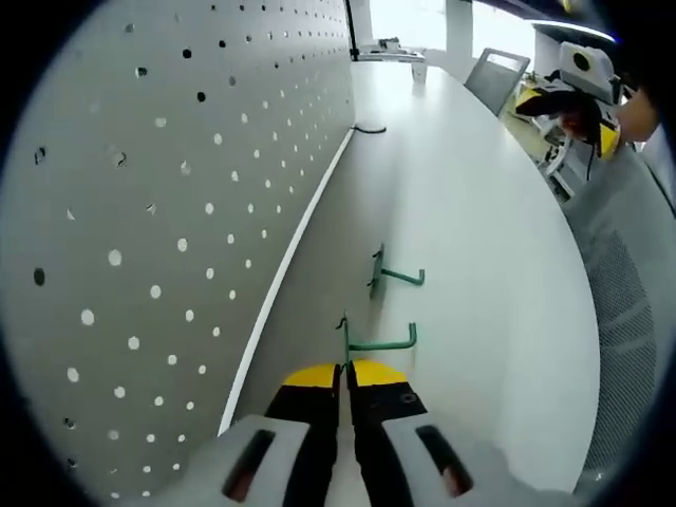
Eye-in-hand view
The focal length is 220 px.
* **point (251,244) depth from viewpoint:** 14.3 centimetres
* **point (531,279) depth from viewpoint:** 15.9 centimetres
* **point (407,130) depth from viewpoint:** 33.9 centimetres
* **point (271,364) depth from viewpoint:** 14.8 centimetres
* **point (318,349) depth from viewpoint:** 15.3 centimetres
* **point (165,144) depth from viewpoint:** 6.2 centimetres
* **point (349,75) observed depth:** 27.1 centimetres
